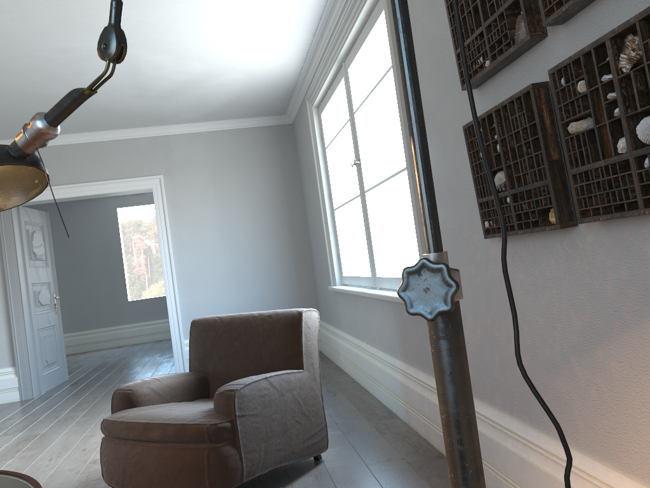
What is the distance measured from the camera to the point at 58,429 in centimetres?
438

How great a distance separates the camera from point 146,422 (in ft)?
7.93

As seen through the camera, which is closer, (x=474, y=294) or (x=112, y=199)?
(x=474, y=294)

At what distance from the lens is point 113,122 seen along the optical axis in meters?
5.86

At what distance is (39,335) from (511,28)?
6157 millimetres

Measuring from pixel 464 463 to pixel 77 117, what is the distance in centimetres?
580

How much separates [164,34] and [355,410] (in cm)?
291

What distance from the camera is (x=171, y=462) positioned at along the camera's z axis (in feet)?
7.56

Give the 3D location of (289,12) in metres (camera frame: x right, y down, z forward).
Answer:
(-0.25, -1.56, 3.86)

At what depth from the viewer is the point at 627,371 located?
1.45 metres

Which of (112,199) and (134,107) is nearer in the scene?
(134,107)

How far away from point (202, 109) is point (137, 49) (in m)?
1.72

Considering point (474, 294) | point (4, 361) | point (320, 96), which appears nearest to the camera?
point (474, 294)

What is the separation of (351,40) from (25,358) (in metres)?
4.74

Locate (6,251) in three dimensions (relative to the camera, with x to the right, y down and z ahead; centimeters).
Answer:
(-336, 12, 594)

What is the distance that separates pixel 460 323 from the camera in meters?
0.51

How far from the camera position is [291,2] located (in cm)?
372

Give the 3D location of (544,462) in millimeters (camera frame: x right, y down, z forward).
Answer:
(727, 735, 1866)

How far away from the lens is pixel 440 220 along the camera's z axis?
8.34ft

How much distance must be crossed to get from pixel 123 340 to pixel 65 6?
24.7 ft

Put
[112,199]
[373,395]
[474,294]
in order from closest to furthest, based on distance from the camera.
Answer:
[474,294] → [373,395] → [112,199]

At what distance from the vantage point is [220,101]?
5.64 meters

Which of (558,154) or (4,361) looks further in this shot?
(4,361)
